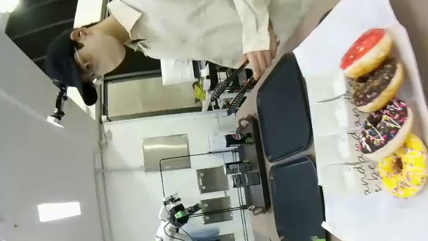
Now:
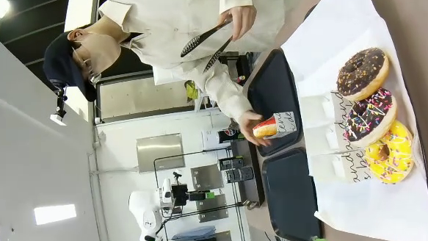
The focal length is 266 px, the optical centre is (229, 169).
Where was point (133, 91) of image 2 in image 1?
[141, 90]
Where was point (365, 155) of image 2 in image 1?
[377, 167]
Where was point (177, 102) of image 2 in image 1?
[184, 103]
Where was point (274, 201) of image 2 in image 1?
[280, 208]
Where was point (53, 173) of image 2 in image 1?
[58, 170]
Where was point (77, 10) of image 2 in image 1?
[87, 7]
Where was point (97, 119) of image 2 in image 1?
[104, 117]
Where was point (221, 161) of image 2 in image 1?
[227, 165]
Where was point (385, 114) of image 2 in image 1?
[400, 126]
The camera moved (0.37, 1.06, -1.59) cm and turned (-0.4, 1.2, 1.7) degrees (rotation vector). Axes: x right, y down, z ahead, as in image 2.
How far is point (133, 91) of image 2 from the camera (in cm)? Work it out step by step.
Same point in image 1: (141, 90)
Lens distortion: too large to triangulate
Depth by eye ≈ 458.7 cm
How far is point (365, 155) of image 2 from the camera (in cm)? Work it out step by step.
Same point in image 1: (377, 167)
Lens distortion: too large to triangulate
Depth by eye ≈ 38.1 cm
